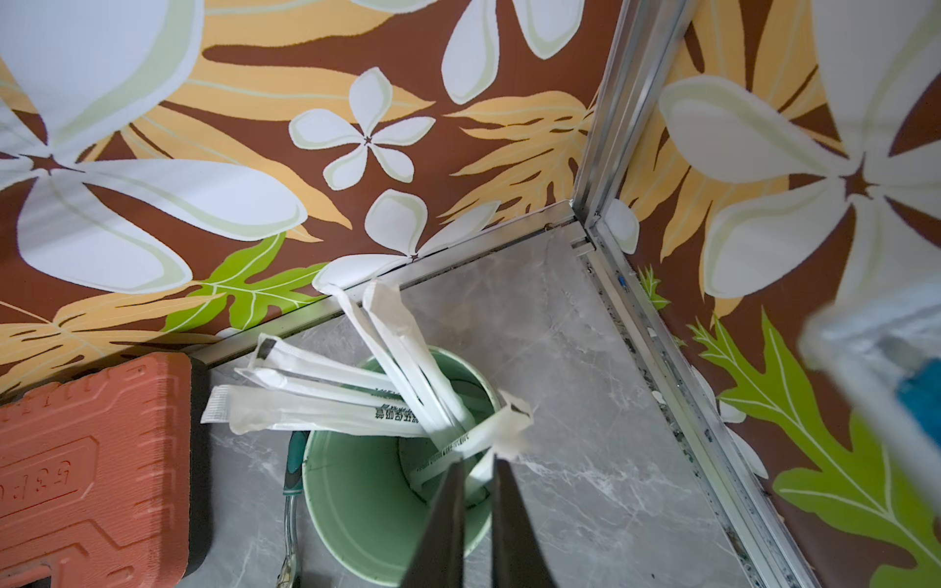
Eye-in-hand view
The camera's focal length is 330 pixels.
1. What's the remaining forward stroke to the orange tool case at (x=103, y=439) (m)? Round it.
0.14 m
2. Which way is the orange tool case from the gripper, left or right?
Left
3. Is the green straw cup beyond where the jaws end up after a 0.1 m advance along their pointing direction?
No
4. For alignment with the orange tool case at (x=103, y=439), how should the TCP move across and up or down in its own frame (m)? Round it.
Left: 0.33 m, then down: 0.15 m
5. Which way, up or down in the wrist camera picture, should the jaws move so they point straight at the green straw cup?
Down
